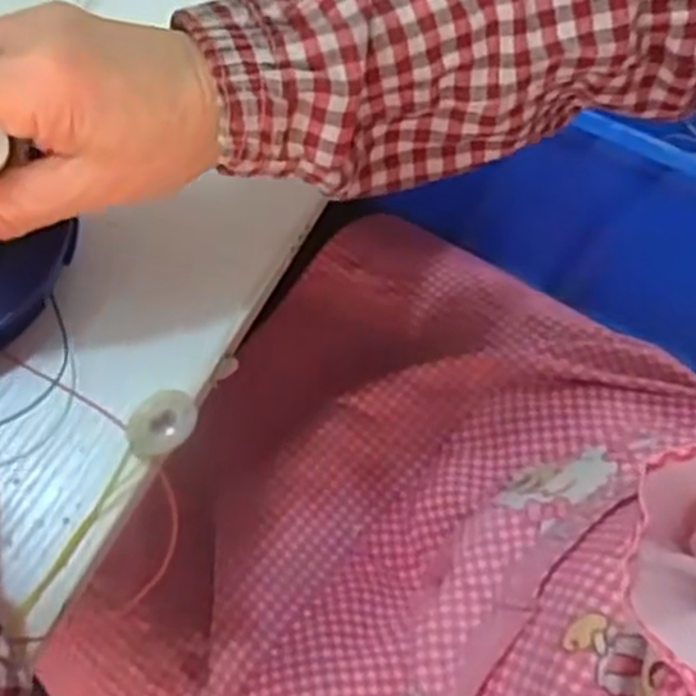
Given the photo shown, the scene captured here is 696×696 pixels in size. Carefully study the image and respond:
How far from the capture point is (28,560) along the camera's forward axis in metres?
0.308

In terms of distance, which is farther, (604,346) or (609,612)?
(604,346)

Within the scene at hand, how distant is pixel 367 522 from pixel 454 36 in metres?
0.313

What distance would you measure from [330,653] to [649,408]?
0.216 meters

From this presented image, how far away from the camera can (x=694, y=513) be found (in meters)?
0.332

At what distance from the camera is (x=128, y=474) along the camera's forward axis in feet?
1.058

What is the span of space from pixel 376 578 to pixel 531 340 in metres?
0.165

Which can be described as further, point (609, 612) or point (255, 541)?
point (255, 541)

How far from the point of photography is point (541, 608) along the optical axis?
408 mm

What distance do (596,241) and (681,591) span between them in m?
0.444

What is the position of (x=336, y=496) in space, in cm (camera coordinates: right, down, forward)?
(-1.0, 8.1, 53.8)

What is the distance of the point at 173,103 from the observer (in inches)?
10.49

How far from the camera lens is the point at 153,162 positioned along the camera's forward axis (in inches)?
10.74

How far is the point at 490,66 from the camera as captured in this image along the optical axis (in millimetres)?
308

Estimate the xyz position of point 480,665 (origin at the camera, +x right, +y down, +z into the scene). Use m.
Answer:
(0.052, 0.131, 0.425)

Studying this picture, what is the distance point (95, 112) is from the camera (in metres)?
0.255

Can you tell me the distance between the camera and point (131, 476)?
1.058 ft

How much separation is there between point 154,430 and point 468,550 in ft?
0.670

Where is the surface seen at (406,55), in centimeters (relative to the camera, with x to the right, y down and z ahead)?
(2.0, -9.8, 29.3)

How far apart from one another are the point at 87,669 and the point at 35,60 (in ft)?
1.153
